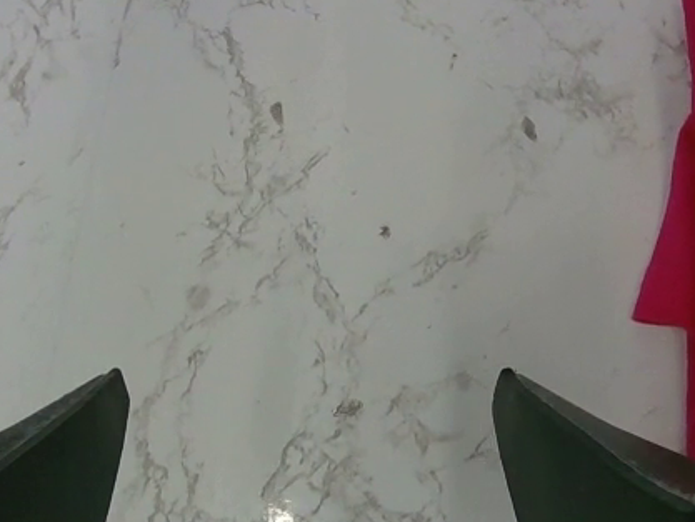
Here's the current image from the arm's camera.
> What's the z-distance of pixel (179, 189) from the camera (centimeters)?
Around 34.7 cm.
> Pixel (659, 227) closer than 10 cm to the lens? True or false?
False.
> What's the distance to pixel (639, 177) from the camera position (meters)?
Around 0.283 m.
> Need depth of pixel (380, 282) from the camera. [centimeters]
Around 29.5 cm.
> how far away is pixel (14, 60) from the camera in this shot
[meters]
Around 0.424 m.
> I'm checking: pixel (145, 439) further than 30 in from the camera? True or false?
False.
